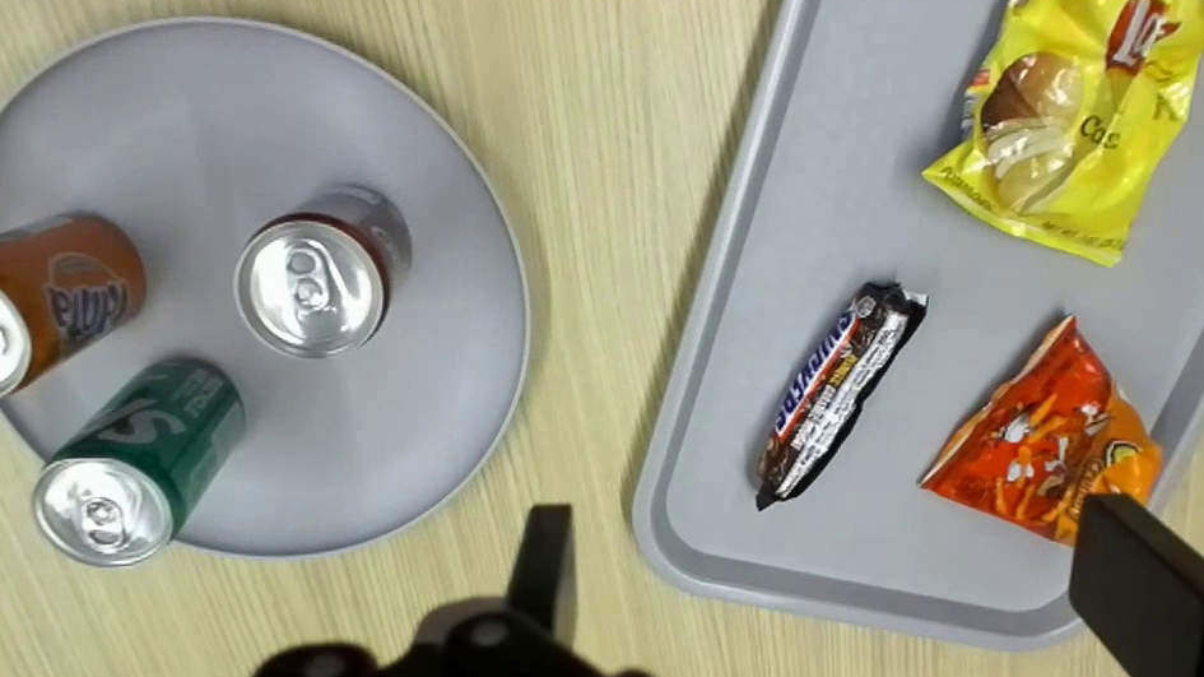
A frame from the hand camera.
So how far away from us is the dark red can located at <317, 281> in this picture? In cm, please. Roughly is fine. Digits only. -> 35
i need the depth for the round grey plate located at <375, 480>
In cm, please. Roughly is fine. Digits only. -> 50
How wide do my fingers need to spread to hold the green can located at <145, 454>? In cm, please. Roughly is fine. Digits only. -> 6
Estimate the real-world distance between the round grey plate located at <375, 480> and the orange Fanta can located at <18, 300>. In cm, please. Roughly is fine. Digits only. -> 19
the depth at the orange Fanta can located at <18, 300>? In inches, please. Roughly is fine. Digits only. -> 14
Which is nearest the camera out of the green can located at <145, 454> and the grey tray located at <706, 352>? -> green can
